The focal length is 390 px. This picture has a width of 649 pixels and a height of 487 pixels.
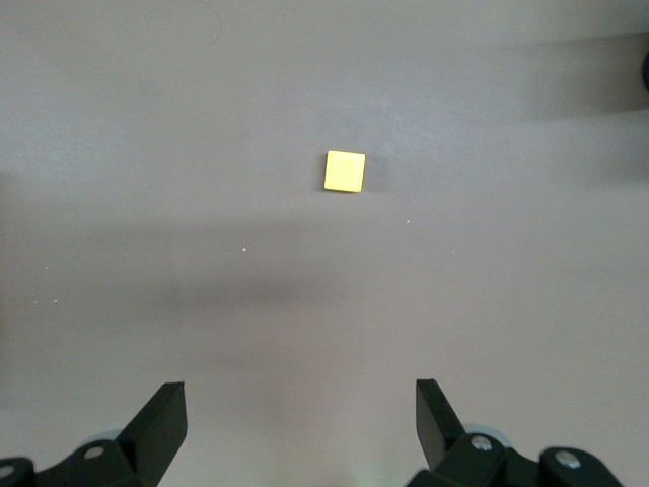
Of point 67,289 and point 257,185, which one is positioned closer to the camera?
point 257,185

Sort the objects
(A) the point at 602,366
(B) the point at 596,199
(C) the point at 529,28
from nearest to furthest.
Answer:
(C) the point at 529,28
(B) the point at 596,199
(A) the point at 602,366

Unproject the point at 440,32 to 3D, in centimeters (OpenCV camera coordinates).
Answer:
(15.4, -28.7, 52.7)

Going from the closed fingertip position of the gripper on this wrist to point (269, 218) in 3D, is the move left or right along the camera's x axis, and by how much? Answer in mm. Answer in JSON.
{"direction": "left", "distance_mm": 75}

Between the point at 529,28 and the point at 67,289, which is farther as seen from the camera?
the point at 67,289

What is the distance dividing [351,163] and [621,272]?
1.433ft

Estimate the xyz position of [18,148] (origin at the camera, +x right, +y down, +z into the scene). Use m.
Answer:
(-0.456, -0.143, 0.574)

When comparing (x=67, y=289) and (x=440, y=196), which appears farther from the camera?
(x=67, y=289)

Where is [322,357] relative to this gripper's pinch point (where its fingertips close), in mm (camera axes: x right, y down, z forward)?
(4, 118, 458)

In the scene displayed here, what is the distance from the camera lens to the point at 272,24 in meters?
0.53

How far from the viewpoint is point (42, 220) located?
594mm

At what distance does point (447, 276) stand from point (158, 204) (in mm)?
446

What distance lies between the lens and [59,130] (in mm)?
568

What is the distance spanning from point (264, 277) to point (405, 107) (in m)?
0.32

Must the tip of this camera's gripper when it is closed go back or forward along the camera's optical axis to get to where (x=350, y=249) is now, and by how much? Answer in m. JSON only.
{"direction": "forward", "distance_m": 0.424}

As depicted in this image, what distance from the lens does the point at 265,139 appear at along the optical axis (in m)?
0.56

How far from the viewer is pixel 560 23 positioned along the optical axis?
520mm

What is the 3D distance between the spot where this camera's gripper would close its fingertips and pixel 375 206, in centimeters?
43.5

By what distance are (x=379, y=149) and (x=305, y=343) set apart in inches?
12.44

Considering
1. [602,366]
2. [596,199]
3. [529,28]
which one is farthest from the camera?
[602,366]

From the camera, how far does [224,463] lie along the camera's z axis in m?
0.67

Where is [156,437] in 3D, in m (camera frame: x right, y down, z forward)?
(-0.055, 0.062, 0.125)

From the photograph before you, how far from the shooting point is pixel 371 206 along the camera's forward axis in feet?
1.89

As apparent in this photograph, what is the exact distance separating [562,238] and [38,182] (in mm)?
785

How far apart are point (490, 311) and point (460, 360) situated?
0.296 ft

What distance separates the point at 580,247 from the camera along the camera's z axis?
1.886 feet

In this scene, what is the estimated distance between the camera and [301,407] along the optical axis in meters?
0.64
